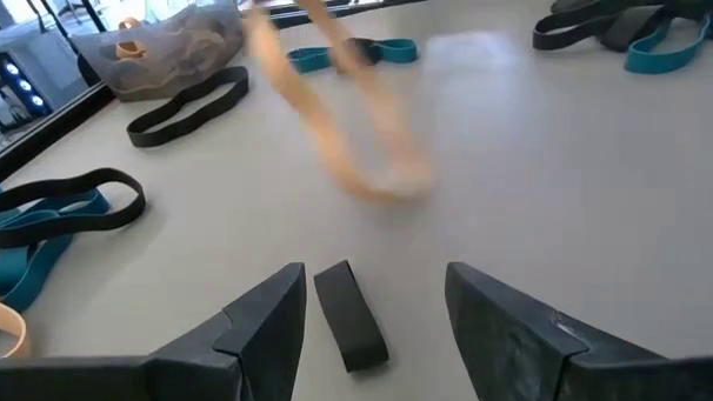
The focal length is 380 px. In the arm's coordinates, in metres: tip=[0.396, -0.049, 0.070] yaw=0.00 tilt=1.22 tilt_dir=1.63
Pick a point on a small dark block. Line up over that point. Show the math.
Small dark block: at (353, 325)
Going straight down, the gripper lands at: (393, 397)
Gap right in the image ~ -0.014 m
Gap up in the image ~ 0.026 m
Image right, in the arm's axes = (cos(yaw), sin(yaw)) = (cos(0.00), sin(0.00)) = (1.000, 0.000)
Image up, in the arm's axes = (-sin(yaw), cos(yaw)) = (0.000, 1.000)
Move = gap right * image right + gap up * image up = -0.014 * (1.000, 0.000) + 0.026 * (0.000, 1.000) = (-0.014, 0.026) m
New position = tip + move = (0.396, -0.049) + (-0.014, 0.026) = (0.382, -0.023) m
Length of the move = sqrt((-0.014)**2 + 0.026**2) = 0.030 m
Already lined up (within 0.02 m)? 0.030 >= 0.02, so no
